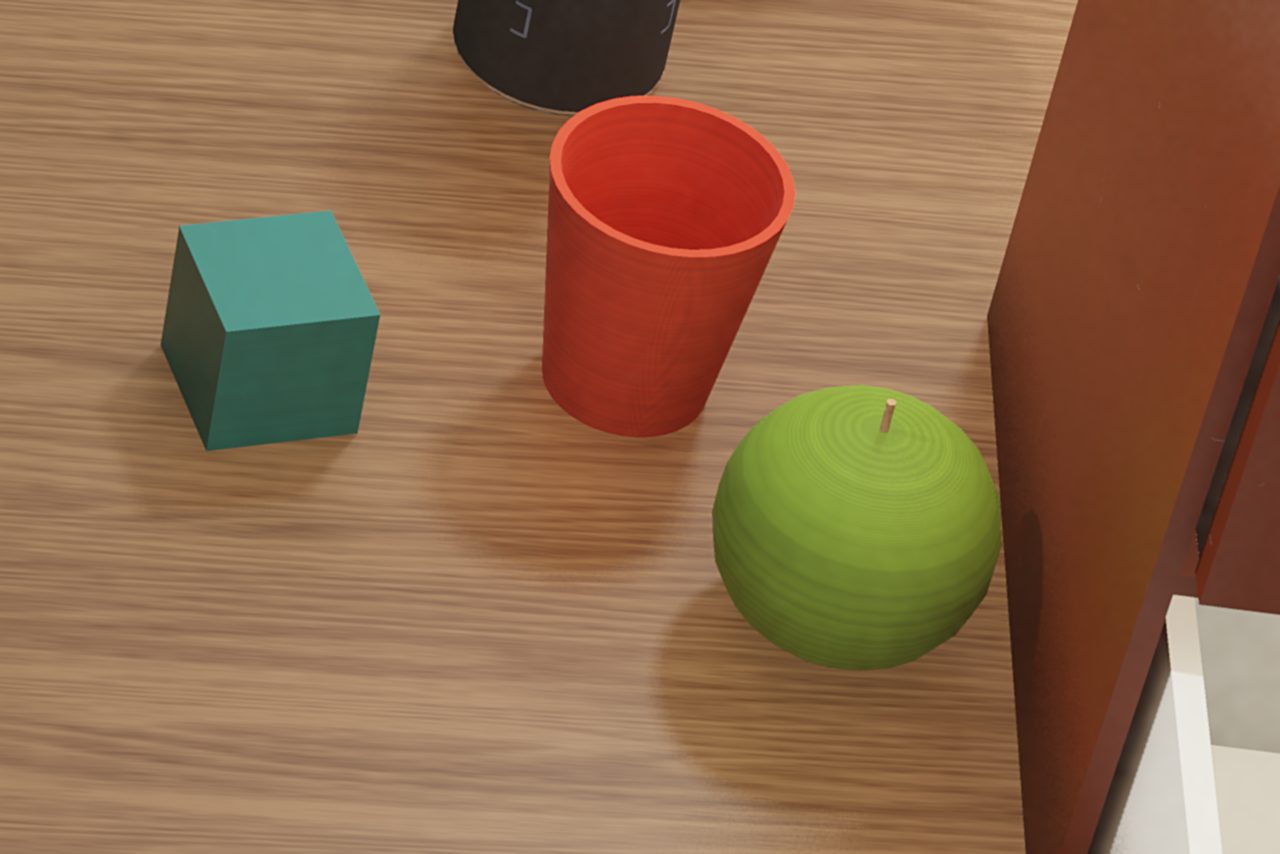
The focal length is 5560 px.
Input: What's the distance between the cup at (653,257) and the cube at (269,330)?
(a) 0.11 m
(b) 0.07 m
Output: (a)
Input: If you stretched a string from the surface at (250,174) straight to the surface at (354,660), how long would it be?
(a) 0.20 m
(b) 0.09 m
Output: (a)
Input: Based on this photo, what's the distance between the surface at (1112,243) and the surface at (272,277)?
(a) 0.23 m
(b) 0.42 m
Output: (a)
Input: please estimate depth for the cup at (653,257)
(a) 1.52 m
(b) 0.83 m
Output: (a)
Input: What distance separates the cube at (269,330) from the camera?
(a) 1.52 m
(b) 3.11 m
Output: (a)
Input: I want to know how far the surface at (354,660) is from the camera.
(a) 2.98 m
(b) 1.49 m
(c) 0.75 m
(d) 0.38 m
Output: (b)
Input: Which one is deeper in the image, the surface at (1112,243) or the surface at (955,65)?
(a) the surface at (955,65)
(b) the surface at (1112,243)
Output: (a)
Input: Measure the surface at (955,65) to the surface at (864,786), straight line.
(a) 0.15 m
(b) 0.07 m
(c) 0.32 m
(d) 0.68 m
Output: (c)
